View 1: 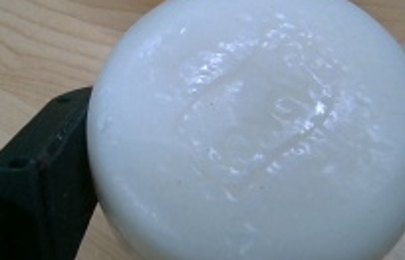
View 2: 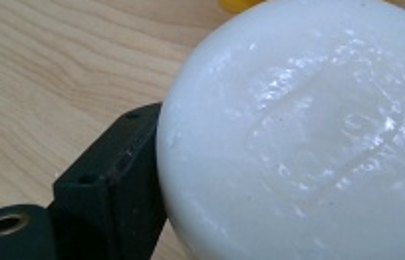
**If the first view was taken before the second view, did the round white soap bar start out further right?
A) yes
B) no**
B

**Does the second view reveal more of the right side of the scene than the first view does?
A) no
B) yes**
A

